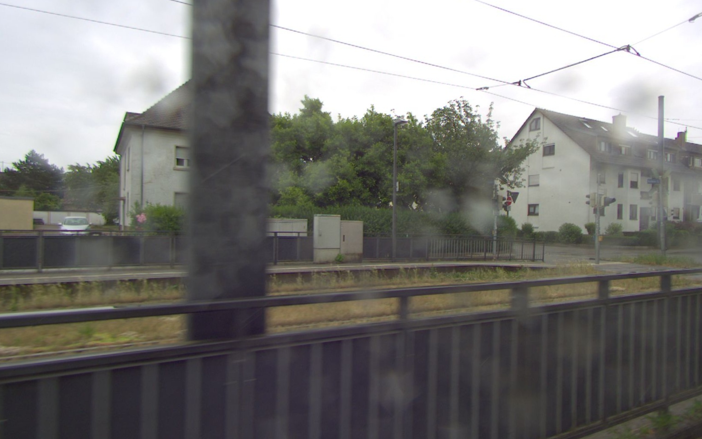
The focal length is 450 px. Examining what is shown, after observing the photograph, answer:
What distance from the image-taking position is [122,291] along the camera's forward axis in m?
8.74

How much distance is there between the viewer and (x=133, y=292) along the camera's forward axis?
28.8 feet

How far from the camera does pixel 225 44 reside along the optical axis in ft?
5.07

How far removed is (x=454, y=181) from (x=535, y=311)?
853 inches

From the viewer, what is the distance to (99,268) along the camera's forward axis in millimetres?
9815

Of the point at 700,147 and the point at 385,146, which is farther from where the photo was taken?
the point at 700,147

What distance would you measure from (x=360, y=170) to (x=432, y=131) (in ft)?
15.8

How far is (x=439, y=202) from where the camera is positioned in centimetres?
2597

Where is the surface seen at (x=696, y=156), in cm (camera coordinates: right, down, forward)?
(3806, -665, 4974)

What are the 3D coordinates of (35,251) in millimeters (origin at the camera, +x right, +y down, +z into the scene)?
(-7241, 713, 10408)

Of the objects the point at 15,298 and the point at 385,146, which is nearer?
the point at 15,298

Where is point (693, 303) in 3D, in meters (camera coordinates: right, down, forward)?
(2.41, 0.57, 3.18)

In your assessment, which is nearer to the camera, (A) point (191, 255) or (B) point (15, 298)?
(B) point (15, 298)

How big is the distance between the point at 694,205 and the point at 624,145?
1298 centimetres

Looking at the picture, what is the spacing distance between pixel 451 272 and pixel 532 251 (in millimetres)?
7741

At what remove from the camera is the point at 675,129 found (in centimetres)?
5382

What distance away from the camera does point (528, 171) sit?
1761 inches

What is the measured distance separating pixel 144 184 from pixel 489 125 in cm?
2184

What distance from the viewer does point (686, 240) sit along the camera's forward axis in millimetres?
37655

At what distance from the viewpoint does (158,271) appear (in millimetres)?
9548

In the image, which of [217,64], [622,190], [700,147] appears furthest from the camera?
[700,147]

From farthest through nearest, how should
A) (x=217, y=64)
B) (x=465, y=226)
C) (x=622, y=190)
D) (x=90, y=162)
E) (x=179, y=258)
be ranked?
(x=90, y=162)
(x=622, y=190)
(x=465, y=226)
(x=179, y=258)
(x=217, y=64)

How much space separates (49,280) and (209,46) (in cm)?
866
